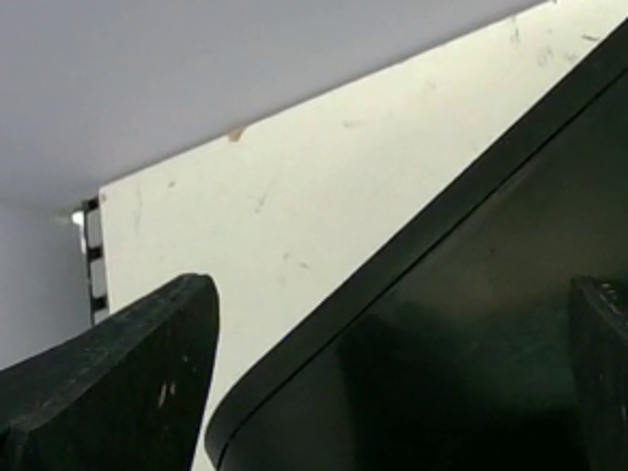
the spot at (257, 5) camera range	34.0 centimetres
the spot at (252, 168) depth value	42.1 centimetres
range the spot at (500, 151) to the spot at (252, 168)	26.8 centimetres
